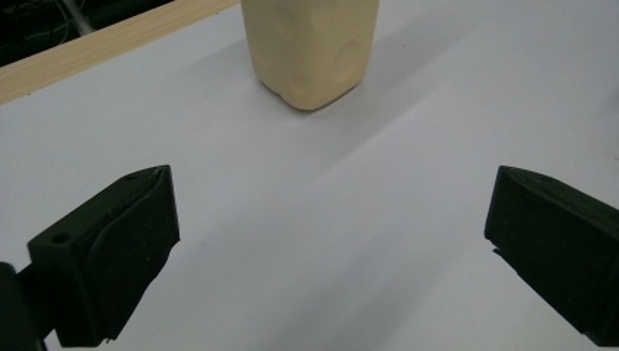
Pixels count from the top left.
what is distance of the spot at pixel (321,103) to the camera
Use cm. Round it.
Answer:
About 26 centimetres
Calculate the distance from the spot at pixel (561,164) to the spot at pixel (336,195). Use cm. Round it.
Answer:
About 17 centimetres
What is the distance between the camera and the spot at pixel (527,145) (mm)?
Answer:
About 249 millimetres
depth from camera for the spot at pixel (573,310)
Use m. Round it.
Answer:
About 0.07 metres
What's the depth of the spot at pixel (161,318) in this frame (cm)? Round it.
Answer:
About 18 centimetres
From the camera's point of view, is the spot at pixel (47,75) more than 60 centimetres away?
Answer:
No
